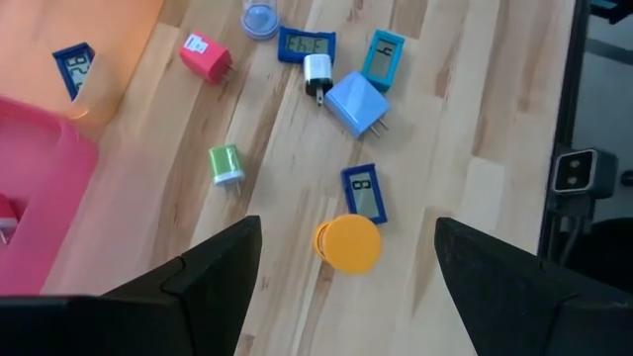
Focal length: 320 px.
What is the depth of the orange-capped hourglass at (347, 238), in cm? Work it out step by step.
Actual size ≈ 4.3 cm
Endpoints: (347, 214), (347, 273)
Size in the image = 273 − 214 = 59 px
Distance = focal length × actual size ÷ size in the image = 320 × 4.3 ÷ 59 = 23.3 cm
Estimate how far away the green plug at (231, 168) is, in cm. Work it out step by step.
Actual size ≈ 2.8 cm
Endpoints: (214, 172), (243, 167)
Size in the image = √((243 − 214)² + (172 − 167)²) = 29 px
Distance = focal length × actual size ÷ size in the image = 320 × 2.8 ÷ 29 = 30.9 cm
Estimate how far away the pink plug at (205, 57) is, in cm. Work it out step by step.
Actual size ≈ 3.9 cm
Endpoints: (195, 73), (216, 42)
Size in the image = √((216 − 195)² + (73 − 42)²) = 37 px
Distance = focal length × actual size ÷ size in the image = 320 × 3.9 ÷ 37 = 33.7 cm
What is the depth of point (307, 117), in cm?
35.1
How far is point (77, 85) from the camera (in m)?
0.32
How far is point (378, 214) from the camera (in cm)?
33.0
